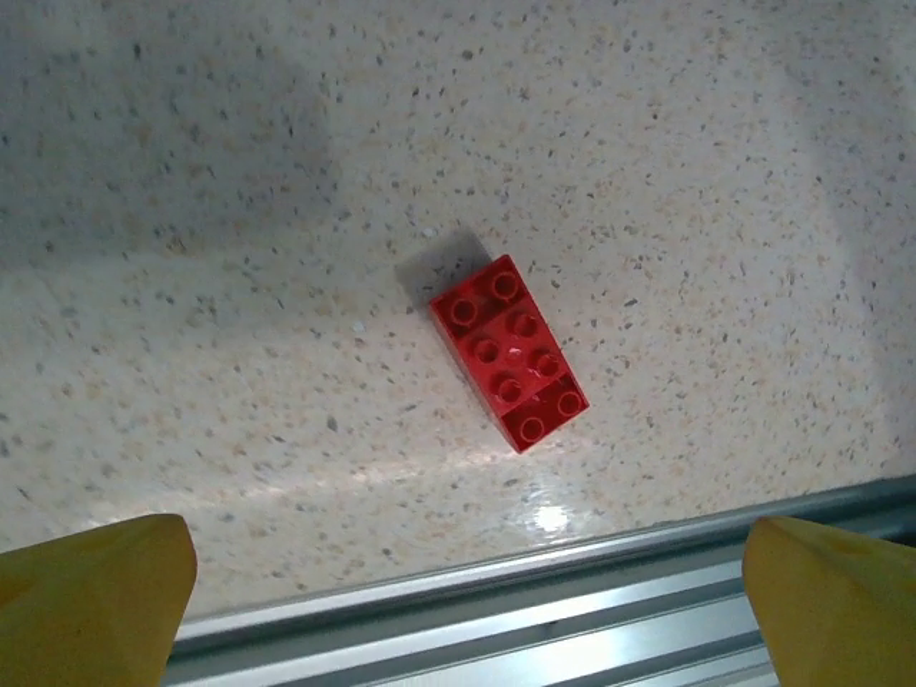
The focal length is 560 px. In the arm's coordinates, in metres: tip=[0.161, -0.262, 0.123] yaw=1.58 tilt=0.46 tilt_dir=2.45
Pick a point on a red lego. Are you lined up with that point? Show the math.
Red lego: at (494, 329)
Where the gripper would land: (372, 399)
Error right in the image ≈ 0.038 m
Error up in the image ≈ 0.027 m
Image right, in the arm's axes = (cos(yaw), sin(yaw)) = (cos(1.58), sin(1.58)) = (-0.009, 1.000)
Image up, in the arm's axes = (-sin(yaw), cos(yaw)) = (-1.000, -0.009)
Move = error right × image right + error up × image up = 0.038 × (-0.009, 1.000) + 0.027 × (-1.000, -0.009) = (-0.027, 0.038) m
Target = tip + move = (0.161, -0.262) + (-0.027, 0.038) = (0.134, -0.224) m
Length of the move = √((-0.027)² + 0.038²) = 0.047 m
Lined up (within 0.02 m)? 0.047 ≥ 0.02, so no
